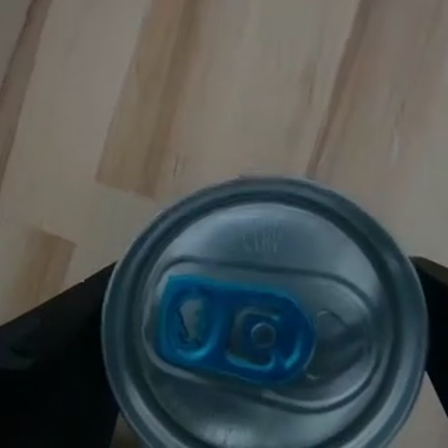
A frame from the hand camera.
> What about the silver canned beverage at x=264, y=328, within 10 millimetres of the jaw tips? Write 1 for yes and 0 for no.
0
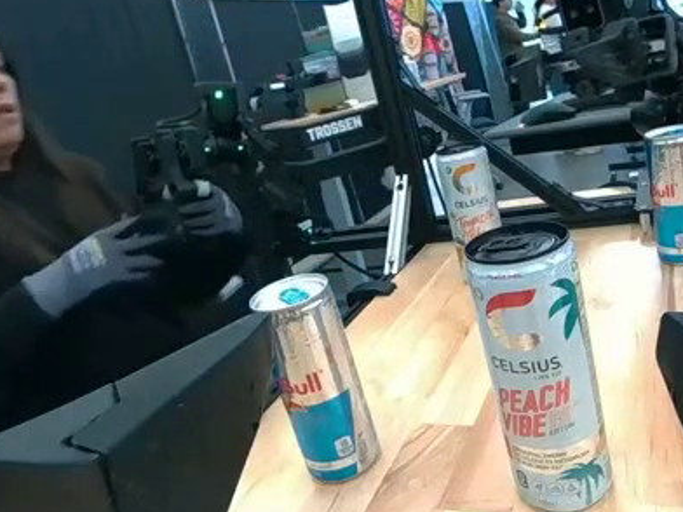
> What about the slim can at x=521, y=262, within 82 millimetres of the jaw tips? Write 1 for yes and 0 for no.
0
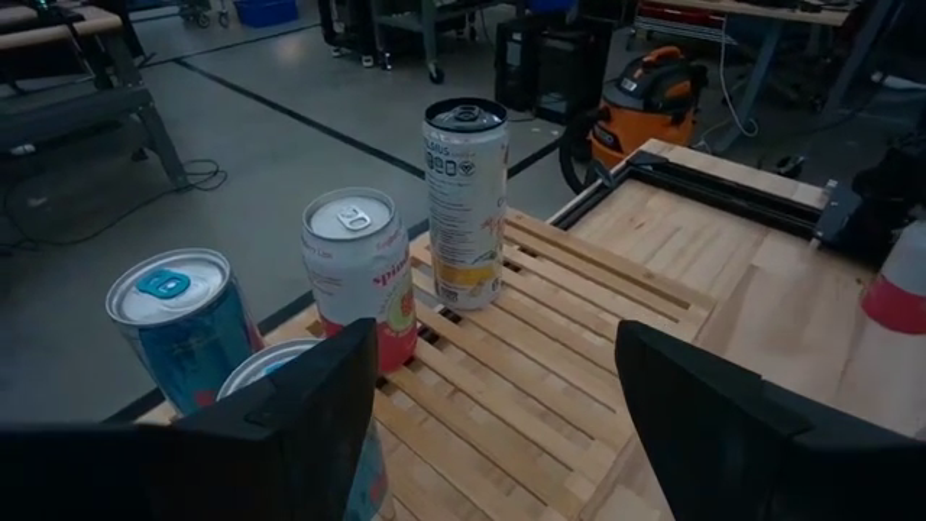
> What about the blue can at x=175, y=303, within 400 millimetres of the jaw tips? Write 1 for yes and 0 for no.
1
